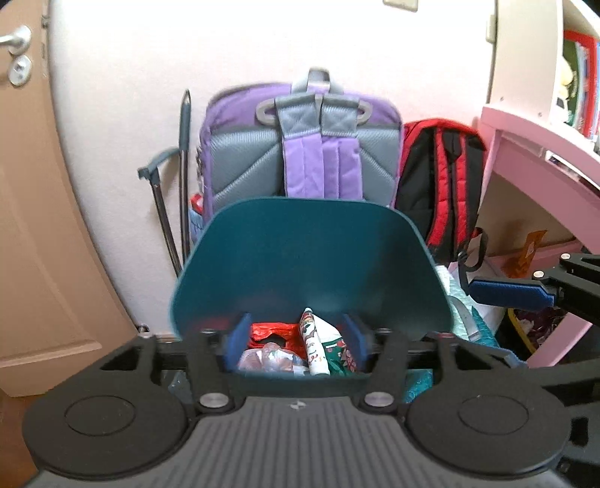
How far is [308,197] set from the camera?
0.35 meters

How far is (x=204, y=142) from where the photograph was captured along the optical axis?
0.33 meters

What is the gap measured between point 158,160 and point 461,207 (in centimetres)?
63.4

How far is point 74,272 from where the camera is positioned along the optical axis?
0.49 metres

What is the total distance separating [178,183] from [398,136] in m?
0.41

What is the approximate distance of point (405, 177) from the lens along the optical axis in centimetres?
53.0

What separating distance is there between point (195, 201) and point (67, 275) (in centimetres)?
37.4

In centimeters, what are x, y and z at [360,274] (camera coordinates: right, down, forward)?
(8.7, 3.4, 37.0)

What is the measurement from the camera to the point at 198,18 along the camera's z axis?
34.9 cm

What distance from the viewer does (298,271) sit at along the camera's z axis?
0.38 meters

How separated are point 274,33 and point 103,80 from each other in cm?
33.5

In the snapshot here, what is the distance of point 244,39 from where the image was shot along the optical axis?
0.39 metres

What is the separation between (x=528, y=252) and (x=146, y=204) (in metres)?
1.16

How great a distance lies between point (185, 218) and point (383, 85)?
0.48 metres

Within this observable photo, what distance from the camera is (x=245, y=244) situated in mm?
343

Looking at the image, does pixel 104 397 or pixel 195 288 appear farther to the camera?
pixel 195 288

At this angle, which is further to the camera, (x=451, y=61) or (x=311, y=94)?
(x=451, y=61)

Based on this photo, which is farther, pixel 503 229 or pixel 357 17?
pixel 503 229

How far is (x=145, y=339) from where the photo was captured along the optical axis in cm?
8.9

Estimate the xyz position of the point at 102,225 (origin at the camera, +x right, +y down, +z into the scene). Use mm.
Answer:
(-458, -57, 552)

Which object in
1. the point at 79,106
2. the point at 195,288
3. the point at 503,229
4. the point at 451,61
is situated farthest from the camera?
the point at 503,229

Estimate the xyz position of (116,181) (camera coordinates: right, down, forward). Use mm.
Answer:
(-384, -146, 502)

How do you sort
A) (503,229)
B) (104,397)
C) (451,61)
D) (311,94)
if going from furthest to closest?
(503,229)
(451,61)
(311,94)
(104,397)
